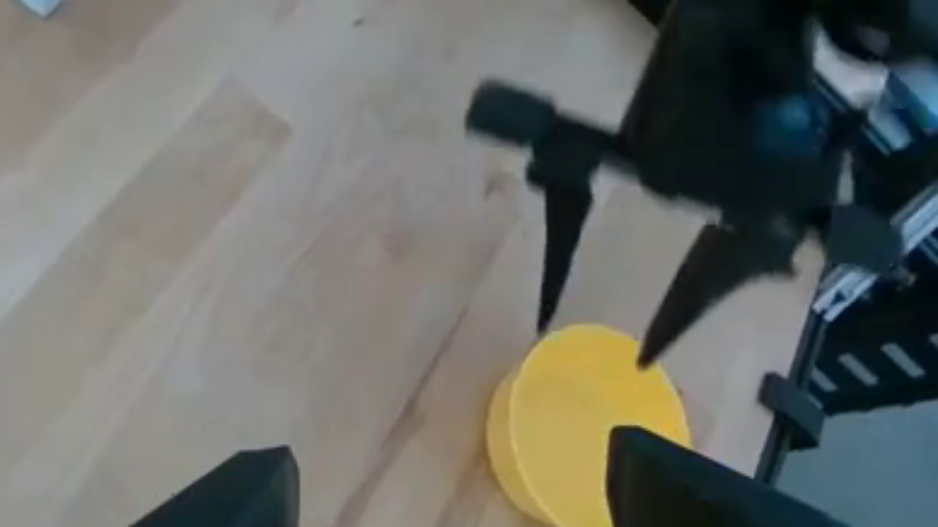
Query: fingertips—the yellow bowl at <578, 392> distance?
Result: ~37 centimeters.
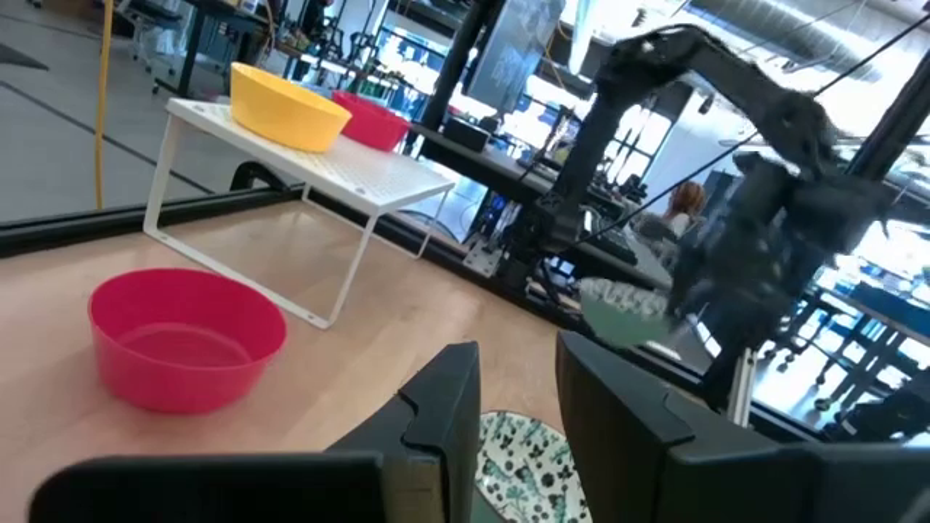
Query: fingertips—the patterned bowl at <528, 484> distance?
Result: ~28 centimeters.
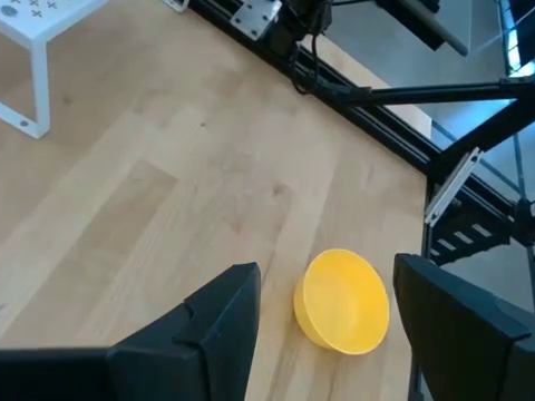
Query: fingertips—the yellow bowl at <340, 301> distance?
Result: ~36 centimeters.
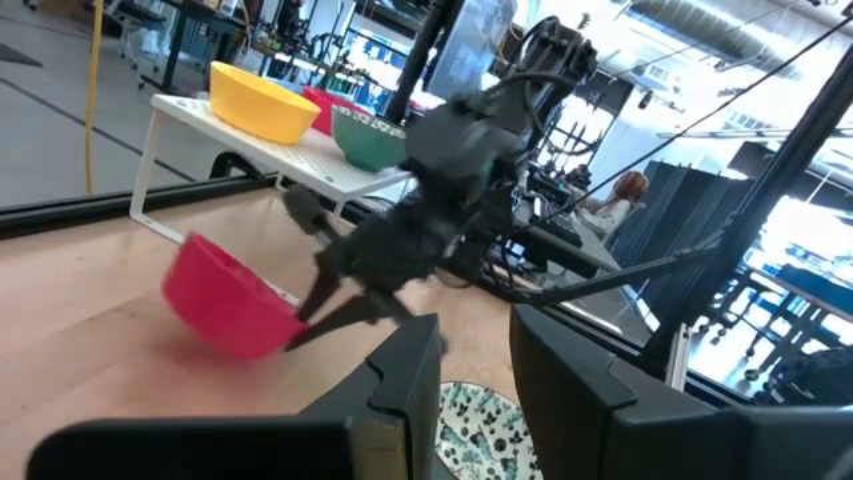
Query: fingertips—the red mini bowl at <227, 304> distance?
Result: ~23 centimeters.
